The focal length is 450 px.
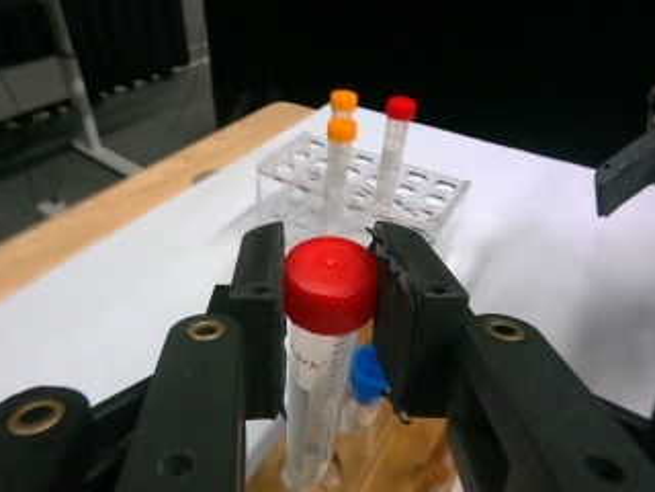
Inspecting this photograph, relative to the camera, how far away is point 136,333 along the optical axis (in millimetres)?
311

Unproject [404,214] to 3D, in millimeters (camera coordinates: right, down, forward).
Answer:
(55, -23, 329)

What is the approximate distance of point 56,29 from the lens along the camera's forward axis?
143.5 centimetres

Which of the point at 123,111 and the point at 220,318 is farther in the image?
the point at 123,111

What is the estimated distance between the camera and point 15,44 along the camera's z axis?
160.6 cm

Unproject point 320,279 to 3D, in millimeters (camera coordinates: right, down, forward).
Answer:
(-2, 7, 94)

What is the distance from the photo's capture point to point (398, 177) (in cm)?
36.6

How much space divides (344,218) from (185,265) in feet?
0.46

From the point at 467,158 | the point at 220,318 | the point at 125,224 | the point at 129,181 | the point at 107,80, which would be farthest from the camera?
the point at 107,80

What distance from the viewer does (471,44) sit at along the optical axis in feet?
3.33

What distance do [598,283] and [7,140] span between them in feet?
7.35

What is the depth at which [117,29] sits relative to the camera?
2136 millimetres

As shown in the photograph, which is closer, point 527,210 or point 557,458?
point 557,458

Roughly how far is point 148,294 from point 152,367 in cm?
7.2

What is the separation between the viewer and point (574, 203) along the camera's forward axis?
1.570 feet

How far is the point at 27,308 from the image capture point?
0.32 metres

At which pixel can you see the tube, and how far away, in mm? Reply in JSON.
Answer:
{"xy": [318, 359], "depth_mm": 100}

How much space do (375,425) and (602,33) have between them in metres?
0.95
